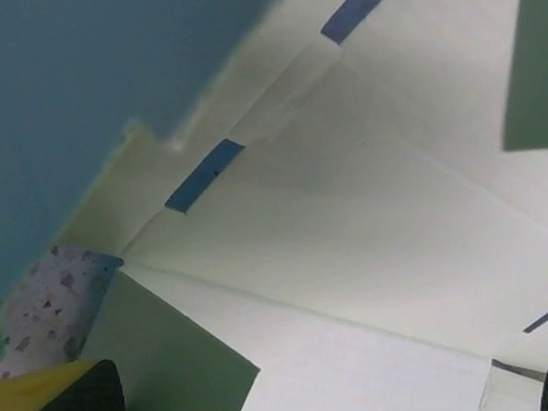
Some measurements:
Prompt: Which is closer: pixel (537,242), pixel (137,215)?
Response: Pixel (137,215) sits closer.

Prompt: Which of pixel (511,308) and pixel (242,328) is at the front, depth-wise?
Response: Pixel (242,328) sits closer.

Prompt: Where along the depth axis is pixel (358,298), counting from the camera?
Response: 153mm.

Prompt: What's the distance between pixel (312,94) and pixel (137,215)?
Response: Estimated: 47mm.

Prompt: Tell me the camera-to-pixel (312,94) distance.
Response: I'd say 120mm.

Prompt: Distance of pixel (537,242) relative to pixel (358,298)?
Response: Close to 60mm.

